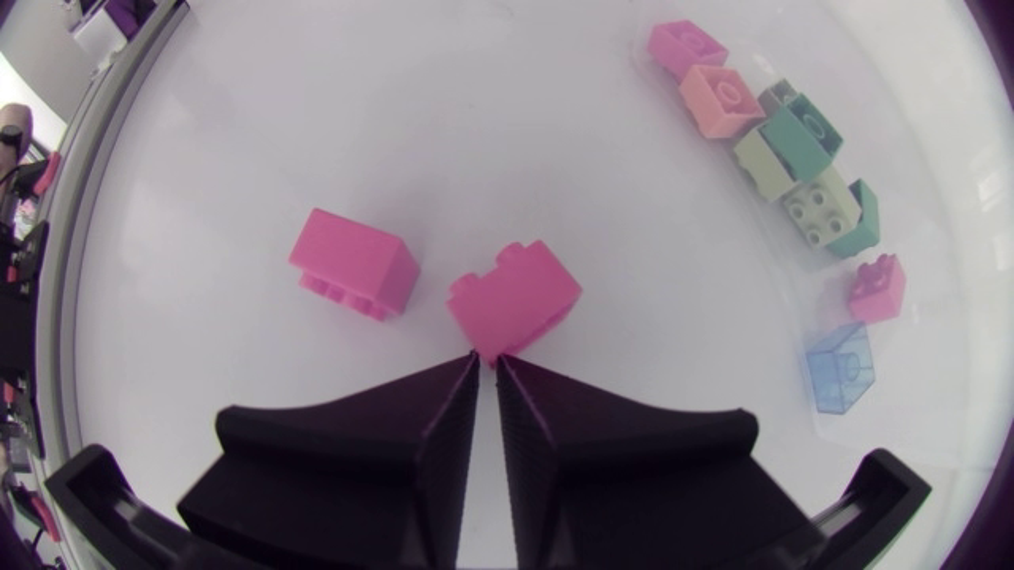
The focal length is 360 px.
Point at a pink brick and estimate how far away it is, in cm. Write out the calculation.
Pixel: (509, 303)
Edge pixels: (465, 331), (562, 265)
Size in pixels = sqrt((562 - 465)**2 + (331 - 265)**2) = 117 px
True size ~ 3.3 cm
Depth = focal length * true size / size in pixels = 360 * 3.3 / 117 = 10.2 cm
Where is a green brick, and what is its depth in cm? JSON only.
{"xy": [786, 133], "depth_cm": 10.5}
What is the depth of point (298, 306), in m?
0.121
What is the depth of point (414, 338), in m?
0.119
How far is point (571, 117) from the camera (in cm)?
14.7
